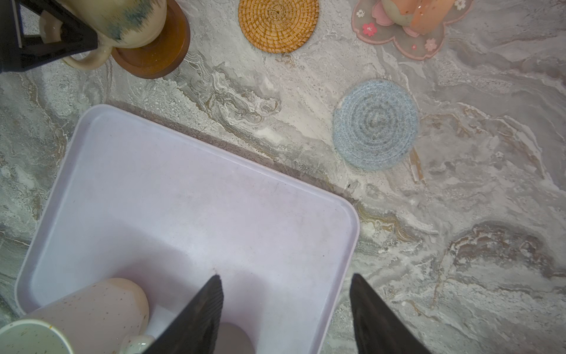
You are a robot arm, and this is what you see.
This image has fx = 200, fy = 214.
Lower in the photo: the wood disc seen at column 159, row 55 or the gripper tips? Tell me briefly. In the photo, the gripper tips appear lower than the wood disc seen at column 159, row 55.
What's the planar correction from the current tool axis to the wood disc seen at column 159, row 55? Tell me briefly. Move 167 mm left and 101 mm up.
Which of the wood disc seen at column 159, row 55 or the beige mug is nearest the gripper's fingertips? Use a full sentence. Comparing distances from the fingertips to the wood disc and to the beige mug, the shorter one belongs to the beige mug.
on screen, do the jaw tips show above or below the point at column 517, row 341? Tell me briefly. In the image, the jaw tips are above the point at column 517, row 341.
